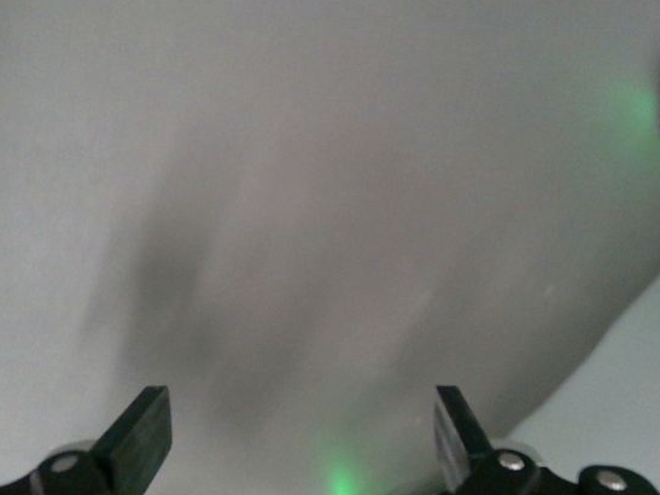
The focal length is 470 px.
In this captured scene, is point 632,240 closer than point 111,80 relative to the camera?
No

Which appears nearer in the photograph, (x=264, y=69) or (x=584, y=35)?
(x=264, y=69)

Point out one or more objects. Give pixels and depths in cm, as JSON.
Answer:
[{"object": "grey desk", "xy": [298, 166], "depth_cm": 53.7}]

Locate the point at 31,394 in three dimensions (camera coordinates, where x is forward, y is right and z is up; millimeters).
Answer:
(639, -413, -203)

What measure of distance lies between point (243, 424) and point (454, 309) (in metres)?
0.377

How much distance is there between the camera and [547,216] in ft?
2.100

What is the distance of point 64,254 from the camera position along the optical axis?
0.540m

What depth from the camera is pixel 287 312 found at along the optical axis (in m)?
0.643

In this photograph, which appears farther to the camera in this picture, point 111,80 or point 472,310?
point 472,310

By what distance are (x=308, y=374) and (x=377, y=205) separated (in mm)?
292

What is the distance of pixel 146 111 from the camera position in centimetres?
47.7

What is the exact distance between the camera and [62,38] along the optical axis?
0.428m

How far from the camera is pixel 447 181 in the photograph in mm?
583

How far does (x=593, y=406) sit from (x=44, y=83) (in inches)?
35.04

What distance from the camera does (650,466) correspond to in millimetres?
686

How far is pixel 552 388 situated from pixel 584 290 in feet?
0.694

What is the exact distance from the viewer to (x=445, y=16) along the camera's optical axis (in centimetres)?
48.1

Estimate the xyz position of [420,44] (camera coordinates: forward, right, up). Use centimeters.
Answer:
(49.1, 9.6, 21.6)
